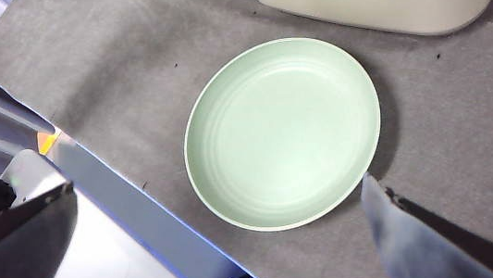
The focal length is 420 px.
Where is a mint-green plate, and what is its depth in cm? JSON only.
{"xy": [284, 126], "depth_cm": 41.5}
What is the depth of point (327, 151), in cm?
38.3
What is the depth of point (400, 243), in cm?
11.2
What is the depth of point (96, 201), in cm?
50.4
